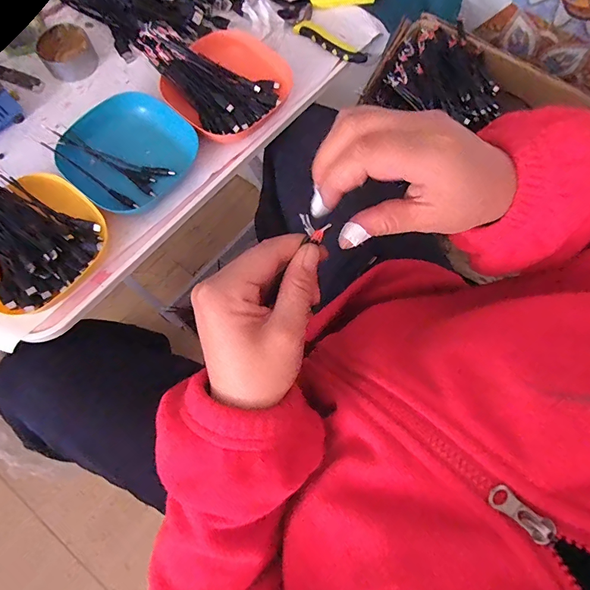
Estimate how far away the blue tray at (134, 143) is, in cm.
44.4
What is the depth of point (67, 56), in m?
0.471
